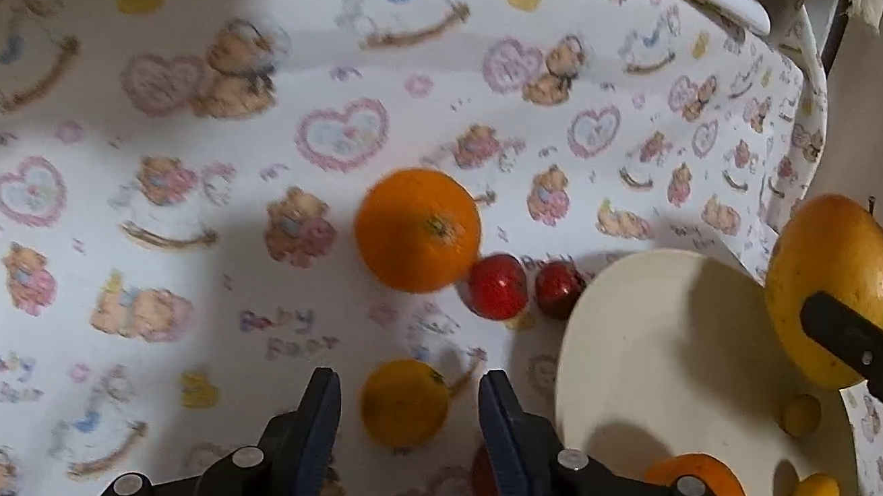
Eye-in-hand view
Counting pixel columns from the left edge, does the white bear-print cloth at x=137, y=228 come before the middle column?
Answer: yes
Would you need to add to the white bear-print cloth at x=137, y=228's x-coordinate to reach the centre's x?
Answer: yes
